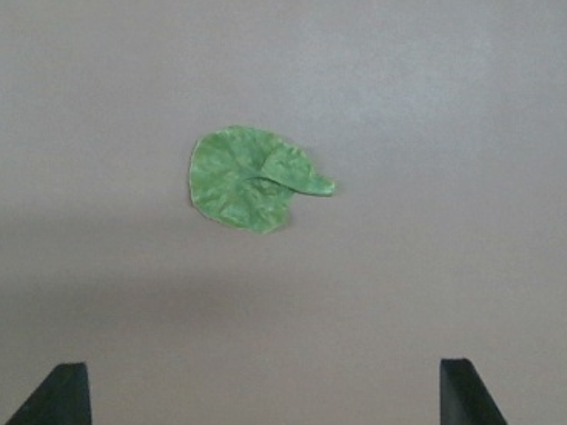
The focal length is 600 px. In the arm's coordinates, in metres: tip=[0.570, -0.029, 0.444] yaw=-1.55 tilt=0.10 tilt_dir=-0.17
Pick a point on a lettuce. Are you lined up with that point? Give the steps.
Lettuce: at (248, 180)
Where the gripper would land: (282, 203)
Error right in the picture ≈ -0.035 m
Error up in the picture ≈ 0.023 m
Picture right, in the arm's axes = (cos(yaw), sin(yaw)) = (cos(-1.55), sin(-1.55)) = (0.021, -1.000)
Picture up, in the arm's axes = (-sin(yaw), cos(yaw)) = (1.000, 0.021)
Move = error right · picture right + error up · picture up = -0.035 · (0.021, -1.000) + 0.023 · (1.000, 0.021) = (0.022, 0.035) m
Target = tip + move = (0.570, -0.029) + (0.022, 0.035) = (0.592, 0.006) m
Distance to move = √(0.022² + 0.035²) = 0.041 m
Lined up (within 0.02 m)? 0.041 ≥ 0.02, so no
